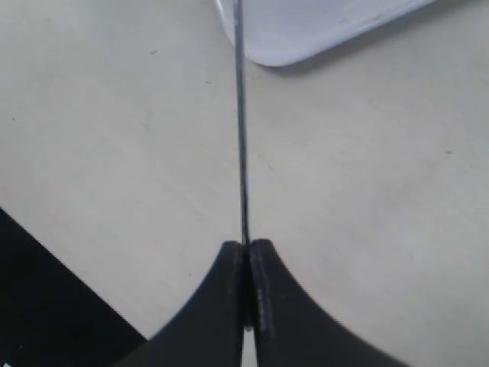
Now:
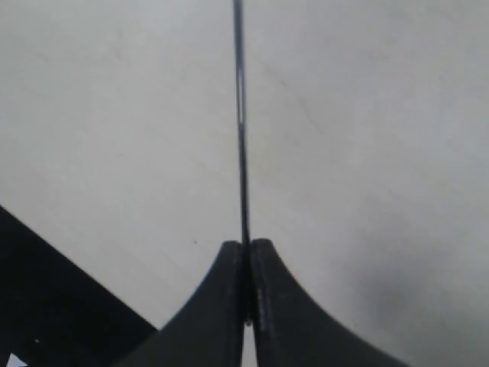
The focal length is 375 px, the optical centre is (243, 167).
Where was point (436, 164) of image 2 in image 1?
[369, 239]
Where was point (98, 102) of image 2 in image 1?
[125, 156]
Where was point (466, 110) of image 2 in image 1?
[391, 206]
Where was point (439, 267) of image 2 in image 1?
[365, 311]
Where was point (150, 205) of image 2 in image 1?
[155, 240]
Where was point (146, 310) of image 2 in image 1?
[139, 323]
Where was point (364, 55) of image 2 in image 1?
[328, 158]
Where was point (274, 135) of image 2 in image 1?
[259, 202]
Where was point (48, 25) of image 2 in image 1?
[92, 91]
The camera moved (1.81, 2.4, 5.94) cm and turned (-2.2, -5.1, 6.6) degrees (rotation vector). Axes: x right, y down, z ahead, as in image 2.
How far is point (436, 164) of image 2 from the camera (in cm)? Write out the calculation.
Same point in image 1: (369, 239)
Lens distortion: small
Without the rotation = (369, 239) rotated by (2.2, 5.1, -6.6) degrees = (413, 209)
Shift in y = 209 − 164 = 45 px
Pixels from centre = 209 − 167 = 42 px
Depth = (focal length × move down − pixels from centre × move ahead) ÷ shift = (375 × 2.4 − 42 × 5.94) ÷ 45 = (900 − 249.48) ÷ 45 = 650.52 ÷ 45 = 14.5 cm
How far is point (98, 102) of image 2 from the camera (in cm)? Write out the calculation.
Same point in image 1: (125, 156)
Lens distortion: small
Without the rotation = (125, 156) rotated by (2.2, 5.1, -6.6) degrees = (159, 153)
Shift in x = 159 − 98 = 61 px
Pixels from centre = 159 − 243 = -84 px
Depth = (focal length × move right − pixels from centre × move ahead) ÷ shift = (375 × 1.81 − (-84) × 5.94) ÷ 61 = (678.75 − (-498.96)) ÷ 61 = 1177.71 ÷ 61 = 19.3 cm
